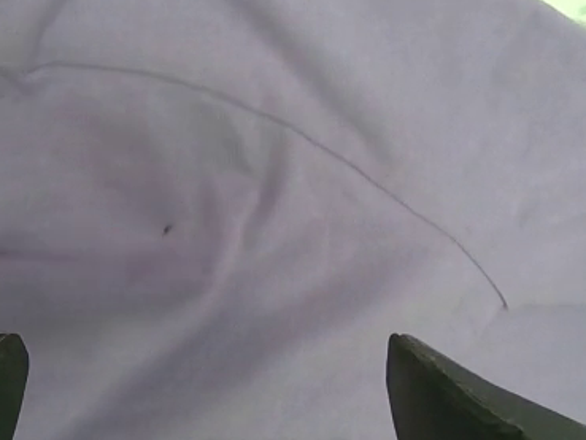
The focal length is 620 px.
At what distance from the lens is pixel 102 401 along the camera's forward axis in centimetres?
20.6

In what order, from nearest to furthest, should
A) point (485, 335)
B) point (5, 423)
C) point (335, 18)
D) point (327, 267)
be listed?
point (5, 423) < point (335, 18) < point (327, 267) < point (485, 335)

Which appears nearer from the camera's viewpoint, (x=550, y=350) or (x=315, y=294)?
(x=315, y=294)

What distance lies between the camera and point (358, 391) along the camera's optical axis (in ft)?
0.821

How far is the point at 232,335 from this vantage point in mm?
221

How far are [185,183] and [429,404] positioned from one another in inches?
4.49

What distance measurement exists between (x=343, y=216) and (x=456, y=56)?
2.79 inches

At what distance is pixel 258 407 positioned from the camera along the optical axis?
0.232 metres

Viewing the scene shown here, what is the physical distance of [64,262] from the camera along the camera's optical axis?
19.0 cm

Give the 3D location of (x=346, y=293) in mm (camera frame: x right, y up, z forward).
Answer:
(20, -28, 237)

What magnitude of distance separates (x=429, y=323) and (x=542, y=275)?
58 mm

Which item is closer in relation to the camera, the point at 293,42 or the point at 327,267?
the point at 293,42

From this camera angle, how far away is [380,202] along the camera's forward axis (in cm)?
23.3

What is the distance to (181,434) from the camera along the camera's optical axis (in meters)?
0.222

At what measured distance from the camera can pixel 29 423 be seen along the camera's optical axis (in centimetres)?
19.7

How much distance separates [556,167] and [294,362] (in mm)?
134

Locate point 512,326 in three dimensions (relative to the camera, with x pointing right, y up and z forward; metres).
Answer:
(0.095, -0.046, 0.276)

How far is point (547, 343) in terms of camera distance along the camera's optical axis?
0.943ft

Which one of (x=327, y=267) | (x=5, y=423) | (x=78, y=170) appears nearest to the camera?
(x=5, y=423)

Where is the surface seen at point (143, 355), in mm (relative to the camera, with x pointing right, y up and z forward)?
(-52, -47, 209)

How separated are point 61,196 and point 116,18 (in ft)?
0.183

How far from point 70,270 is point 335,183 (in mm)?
96

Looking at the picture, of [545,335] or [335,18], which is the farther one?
[545,335]
